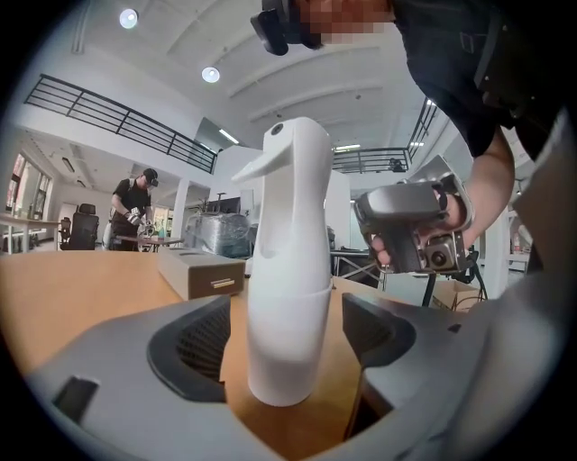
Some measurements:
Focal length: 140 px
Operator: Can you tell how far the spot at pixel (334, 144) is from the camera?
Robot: 675.4 centimeters
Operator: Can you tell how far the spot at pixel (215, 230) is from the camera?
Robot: 123.8 centimeters
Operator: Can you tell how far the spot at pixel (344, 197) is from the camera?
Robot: 246.7 centimeters
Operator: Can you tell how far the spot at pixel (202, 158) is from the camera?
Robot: 418.2 centimeters
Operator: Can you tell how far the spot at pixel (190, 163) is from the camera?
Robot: 386.3 centimeters
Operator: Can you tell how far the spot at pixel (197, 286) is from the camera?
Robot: 21.2 centimeters
